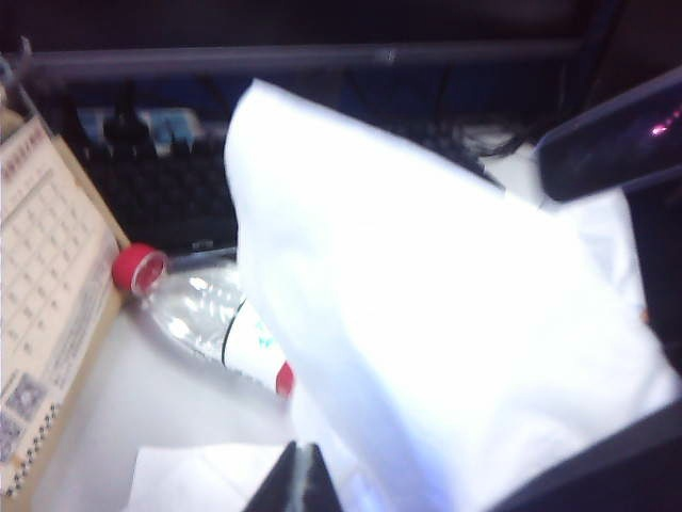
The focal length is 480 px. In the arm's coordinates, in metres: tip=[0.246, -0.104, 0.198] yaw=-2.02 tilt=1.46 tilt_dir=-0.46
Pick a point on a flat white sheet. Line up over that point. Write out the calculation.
Flat white sheet: pixel (201, 475)
Going straight down, the gripper lands: below the image
Error right in the image ≈ -0.054 m
Error up in the image ≈ 0.092 m
Image right, in the arm's axes = (cos(yaw), sin(yaw)) = (cos(-2.02), sin(-2.02)) = (-0.434, -0.901)
Image up, in the arm's axes = (-sin(yaw), cos(yaw)) = (0.901, -0.434)
Move = error right * image right + error up * image up = -0.054 * (-0.434, -0.901) + 0.092 * (0.901, -0.434) = (0.106, 0.009) m
Goal = tip + move = (0.246, -0.104) + (0.106, 0.009) = (0.352, -0.095) m
Distance to move = sqrt(0.106^2 + 0.009^2) = 0.106 m
Lined up before the move (within 0.02 m)? 0.106 >= 0.02, so no
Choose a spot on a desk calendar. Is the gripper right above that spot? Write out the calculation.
Desk calendar: pixel (43, 300)
Going straight down, the gripper lands: below the image
Error right in the image ≈ -0.145 m
Error up in the image ≈ 0.139 m
Image right, in the arm's axes = (cos(yaw), sin(yaw)) = (cos(-2.02), sin(-2.02)) = (-0.434, -0.901)
Image up, in the arm's axes = (-sin(yaw), cos(yaw)) = (0.901, -0.434)
Move = error right * image right + error up * image up = -0.145 * (-0.434, -0.901) + 0.139 * (0.901, -0.434) = (0.188, 0.070) m
Goal = tip + move = (0.246, -0.104) + (0.188, 0.070) = (0.434, -0.034) m
Distance to move = sqrt(0.188^2 + 0.070^2) = 0.201 m
Lined up (within 0.02 m)? 0.201 >= 0.02, so no
